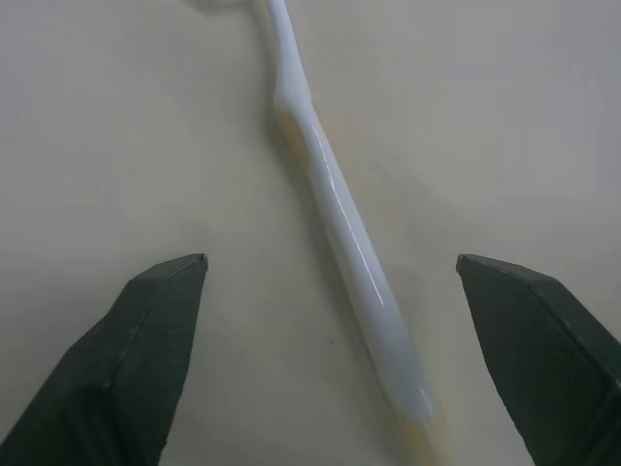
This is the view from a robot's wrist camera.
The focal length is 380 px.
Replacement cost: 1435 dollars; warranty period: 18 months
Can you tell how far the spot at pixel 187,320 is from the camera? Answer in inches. 3
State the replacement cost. The replacement cost is 1435 dollars.
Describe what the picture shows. A slender, glossy white object with some pale orange or yellowish parts lies diagonally on a plain light surface, with two dark gripper fingers at the lower left and right.
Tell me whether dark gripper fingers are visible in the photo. Yes, they are.
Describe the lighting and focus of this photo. The lighting is dim and the image is somewhat soft and blurry.
